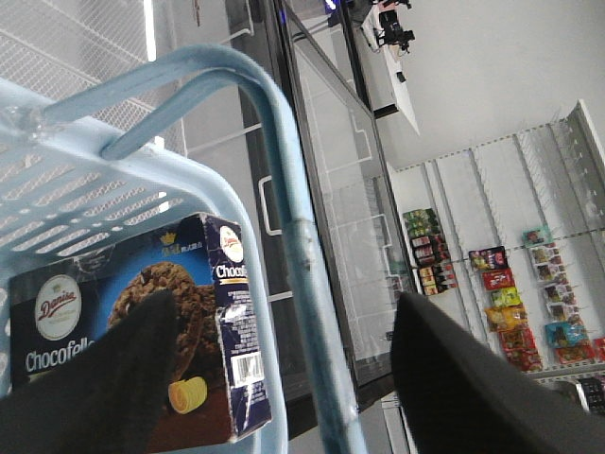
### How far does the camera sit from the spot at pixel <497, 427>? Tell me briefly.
Somewhere near 2.7 in.

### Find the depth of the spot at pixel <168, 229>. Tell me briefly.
Close to 10.4 in.

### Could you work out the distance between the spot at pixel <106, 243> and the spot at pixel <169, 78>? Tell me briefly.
Around 7.3 in.

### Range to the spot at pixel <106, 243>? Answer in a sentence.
It's 12.7 in away.

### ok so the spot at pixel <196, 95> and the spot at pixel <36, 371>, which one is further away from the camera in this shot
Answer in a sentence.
The spot at pixel <36, 371> is farther.

